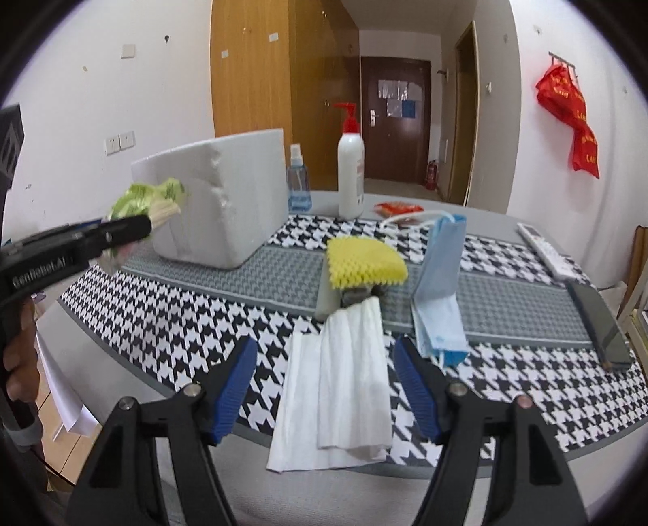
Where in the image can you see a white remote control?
[545, 253]

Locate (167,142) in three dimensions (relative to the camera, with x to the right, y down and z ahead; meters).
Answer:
(-0.884, -0.755, 1.048)

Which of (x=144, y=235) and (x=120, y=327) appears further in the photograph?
(x=120, y=327)

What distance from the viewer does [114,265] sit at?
0.128 m

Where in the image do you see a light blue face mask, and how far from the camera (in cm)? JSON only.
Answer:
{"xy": [442, 291], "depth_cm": 23.0}

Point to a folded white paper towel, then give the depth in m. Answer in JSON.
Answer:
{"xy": [344, 384], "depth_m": 0.157}

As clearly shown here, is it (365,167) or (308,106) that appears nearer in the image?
(308,106)

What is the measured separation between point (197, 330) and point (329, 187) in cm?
218.6

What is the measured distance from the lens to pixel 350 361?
171mm

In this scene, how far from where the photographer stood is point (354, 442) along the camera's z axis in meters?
0.123

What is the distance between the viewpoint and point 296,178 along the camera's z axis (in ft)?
1.419

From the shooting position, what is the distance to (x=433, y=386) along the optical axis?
7.6cm

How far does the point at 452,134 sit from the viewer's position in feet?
7.394

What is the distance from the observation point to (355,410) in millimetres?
139

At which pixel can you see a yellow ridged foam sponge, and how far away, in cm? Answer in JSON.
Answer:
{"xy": [365, 263], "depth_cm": 19.9}

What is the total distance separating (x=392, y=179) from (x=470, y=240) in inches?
143.60

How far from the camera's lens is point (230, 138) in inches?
9.10

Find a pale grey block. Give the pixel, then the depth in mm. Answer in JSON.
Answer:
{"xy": [328, 295], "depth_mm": 243}

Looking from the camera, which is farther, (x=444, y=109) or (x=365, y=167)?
(x=365, y=167)

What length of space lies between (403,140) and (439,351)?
12.615 feet

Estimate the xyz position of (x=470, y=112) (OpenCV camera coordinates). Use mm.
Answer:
(1532, -1704, 1836)

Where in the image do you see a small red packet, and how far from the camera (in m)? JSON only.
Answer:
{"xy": [399, 208], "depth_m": 0.403}

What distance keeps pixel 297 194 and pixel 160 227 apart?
321 millimetres
